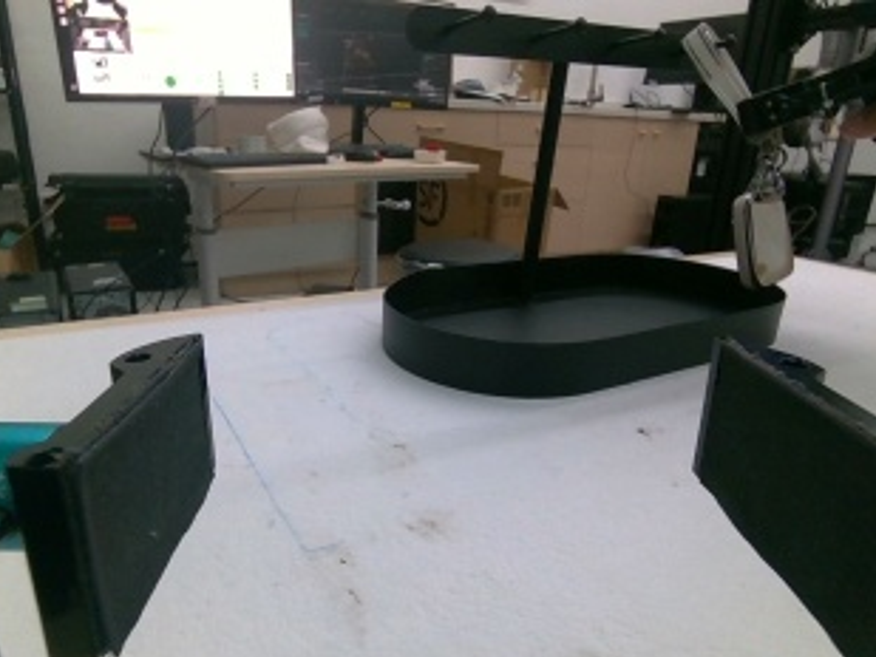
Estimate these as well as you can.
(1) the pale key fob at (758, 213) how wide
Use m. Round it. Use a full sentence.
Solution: The width across the pale key fob at (758, 213) works out to 0.04 metres.
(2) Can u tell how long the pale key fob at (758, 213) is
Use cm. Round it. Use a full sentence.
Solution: The object referred to as the pale key fob at (758, 213) is roughly 7 centimetres long.
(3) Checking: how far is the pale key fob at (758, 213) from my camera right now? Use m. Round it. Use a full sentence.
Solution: The distance from the camera to the pale key fob at (758, 213) is 0.43 metres.
